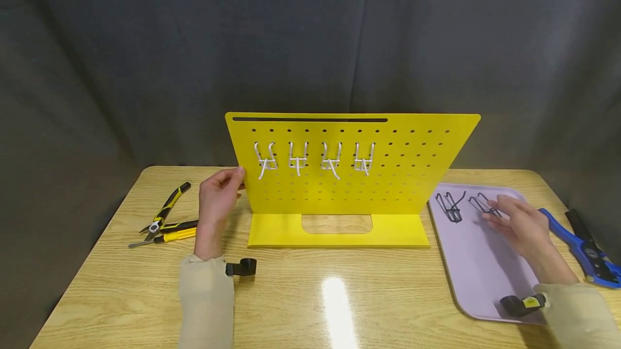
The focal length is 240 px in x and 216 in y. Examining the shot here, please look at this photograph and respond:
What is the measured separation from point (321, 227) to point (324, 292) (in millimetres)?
132

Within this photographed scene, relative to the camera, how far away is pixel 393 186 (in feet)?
1.489

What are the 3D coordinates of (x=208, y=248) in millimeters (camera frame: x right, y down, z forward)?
(-142, 116, 346)

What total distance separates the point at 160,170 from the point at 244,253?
33.4cm

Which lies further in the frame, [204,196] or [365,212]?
[365,212]

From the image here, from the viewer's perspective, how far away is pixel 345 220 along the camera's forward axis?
0.512m

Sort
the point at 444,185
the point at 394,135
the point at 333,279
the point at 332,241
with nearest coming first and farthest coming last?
the point at 394,135
the point at 333,279
the point at 332,241
the point at 444,185

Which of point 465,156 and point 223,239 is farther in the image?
point 465,156

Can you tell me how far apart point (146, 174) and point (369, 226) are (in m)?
0.545

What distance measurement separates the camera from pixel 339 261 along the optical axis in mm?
458

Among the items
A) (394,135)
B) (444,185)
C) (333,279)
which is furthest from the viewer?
(444,185)

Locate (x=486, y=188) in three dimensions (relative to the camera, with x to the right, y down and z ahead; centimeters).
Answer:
(41.1, 3.6, 56.3)

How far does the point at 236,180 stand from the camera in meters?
0.398

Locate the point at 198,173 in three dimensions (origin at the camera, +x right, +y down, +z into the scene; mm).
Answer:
(-273, -3, 599)

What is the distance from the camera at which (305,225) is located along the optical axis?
50.3 cm

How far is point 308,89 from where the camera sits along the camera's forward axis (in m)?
0.437

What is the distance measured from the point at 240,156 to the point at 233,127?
6.2 centimetres

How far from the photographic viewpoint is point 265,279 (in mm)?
433

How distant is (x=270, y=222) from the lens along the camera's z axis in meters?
0.503

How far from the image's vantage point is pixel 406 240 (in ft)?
1.584

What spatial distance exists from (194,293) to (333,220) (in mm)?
287

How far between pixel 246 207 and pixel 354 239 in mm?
242
